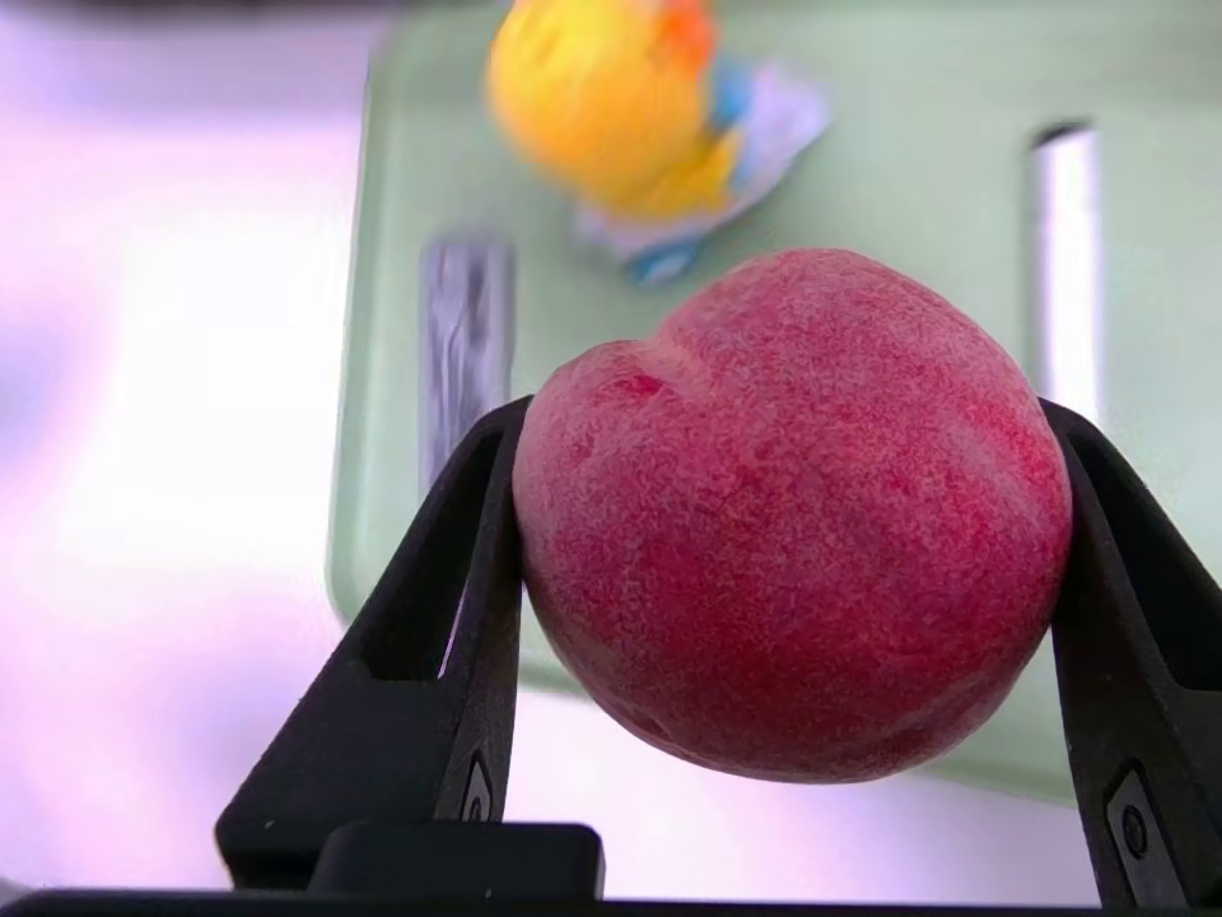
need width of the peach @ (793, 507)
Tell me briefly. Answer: For the peach @ (793, 507), the width is 2.5 in.
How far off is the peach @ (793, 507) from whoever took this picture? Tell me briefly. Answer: The peach @ (793, 507) lies at roughly 3.3 in from the camera.
